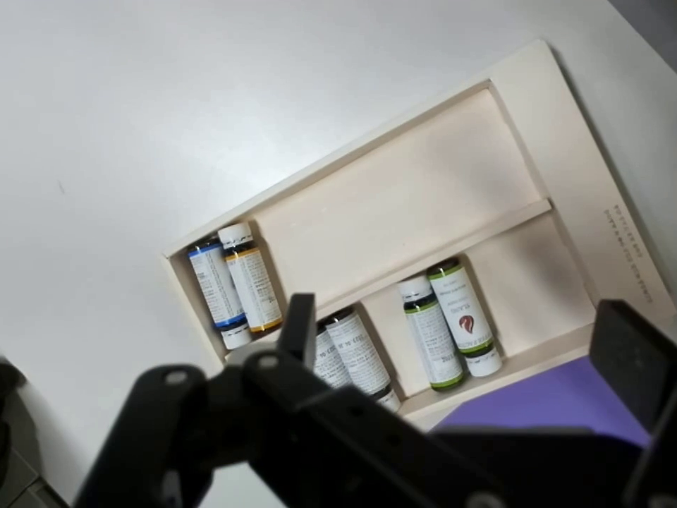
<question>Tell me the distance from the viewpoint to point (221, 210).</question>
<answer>About 376 millimeters</answer>
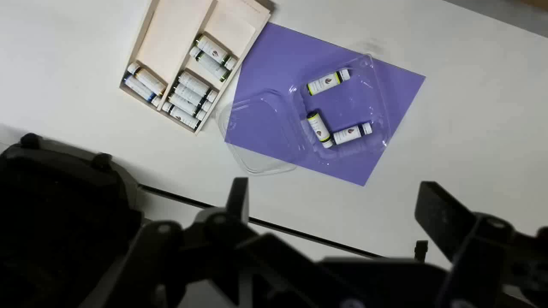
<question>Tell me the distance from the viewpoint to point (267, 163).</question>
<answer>About 694 millimeters</answer>
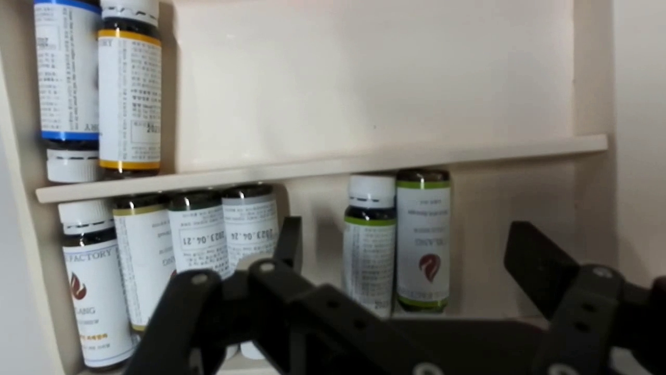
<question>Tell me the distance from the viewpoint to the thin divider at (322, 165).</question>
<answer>About 161 millimeters</answer>
